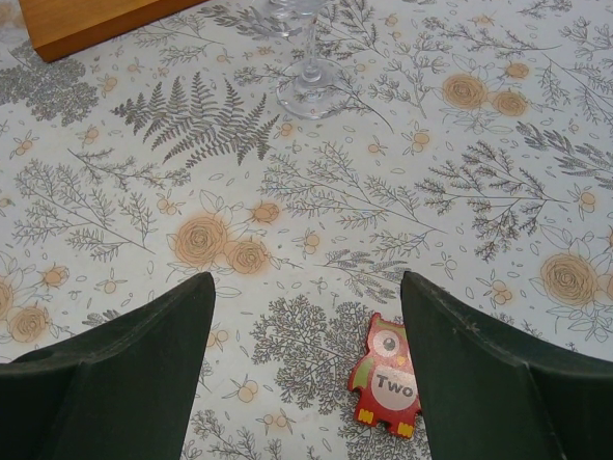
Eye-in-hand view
<question>Estimate how far from the lens point <416, 14> is. Answer in inches. Round it. Use a full sentence.</question>
<answer>Point <416, 14> sits 16 inches from the camera.</answer>
<question>Estimate how far from the lens point <10, 48> is. Answer in inches. Round it. Use a full sentence.</question>
<answer>Point <10, 48> sits 16 inches from the camera.</answer>
<question>Estimate how far from the lens point <534, 356> is. Answer in inches. Round it. Use a full sentence.</question>
<answer>Point <534, 356> sits 3 inches from the camera.</answer>
<question>Estimate how far from the lens point <509, 329> is. Answer in inches. Round it. Use a full sentence.</question>
<answer>Point <509, 329> sits 4 inches from the camera.</answer>
<question>Estimate how far from the lens point <147, 239> is. Answer in inches. Round it. Use a full sentence.</question>
<answer>Point <147, 239> sits 13 inches from the camera.</answer>
